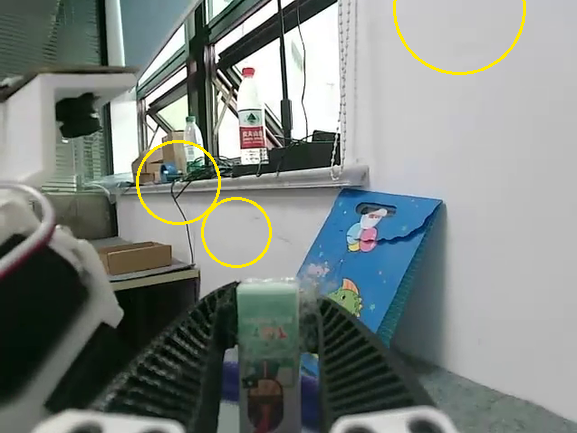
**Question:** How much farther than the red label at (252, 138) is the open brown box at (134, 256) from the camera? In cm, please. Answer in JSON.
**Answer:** {"result_cm": 29}

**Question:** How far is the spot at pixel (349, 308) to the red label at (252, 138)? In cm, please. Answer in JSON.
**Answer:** {"result_cm": 56}

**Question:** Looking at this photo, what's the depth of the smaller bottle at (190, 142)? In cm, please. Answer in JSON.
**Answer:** {"result_cm": 140}

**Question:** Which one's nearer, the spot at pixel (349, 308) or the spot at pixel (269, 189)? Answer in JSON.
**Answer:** {"result": "spot at pixel (349, 308)"}

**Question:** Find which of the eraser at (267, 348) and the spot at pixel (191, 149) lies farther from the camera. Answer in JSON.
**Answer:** {"result": "spot at pixel (191, 149)"}

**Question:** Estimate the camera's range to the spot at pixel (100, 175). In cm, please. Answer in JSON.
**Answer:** {"result_cm": 243}

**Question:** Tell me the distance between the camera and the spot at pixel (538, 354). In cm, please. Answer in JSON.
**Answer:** {"result_cm": 43}

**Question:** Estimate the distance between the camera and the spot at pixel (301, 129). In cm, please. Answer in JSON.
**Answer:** {"result_cm": 102}

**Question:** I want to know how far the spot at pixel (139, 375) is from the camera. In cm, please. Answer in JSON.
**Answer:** {"result_cm": 8}

